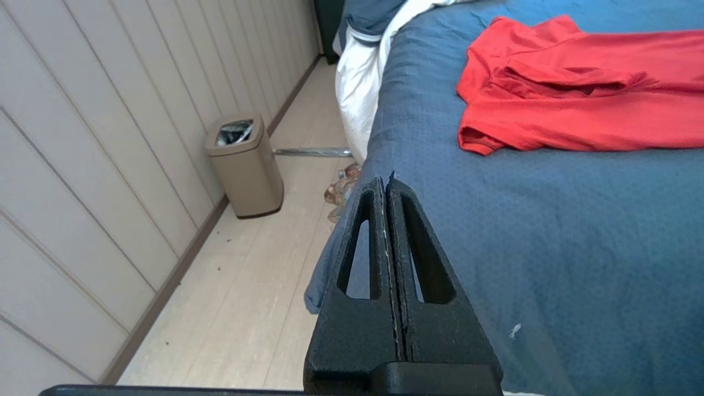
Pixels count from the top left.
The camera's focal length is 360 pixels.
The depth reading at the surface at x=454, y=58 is 57 cm.
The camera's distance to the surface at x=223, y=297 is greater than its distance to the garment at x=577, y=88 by 56 cm.
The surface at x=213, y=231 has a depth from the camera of 115 cm.
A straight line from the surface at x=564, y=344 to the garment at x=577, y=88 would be 28 cm long.
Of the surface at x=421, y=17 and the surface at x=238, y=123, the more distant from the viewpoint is the surface at x=238, y=123.
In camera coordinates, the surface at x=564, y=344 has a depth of 34 cm.
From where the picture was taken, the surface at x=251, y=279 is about 100 cm away.
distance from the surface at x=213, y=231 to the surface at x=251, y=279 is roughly 25 cm
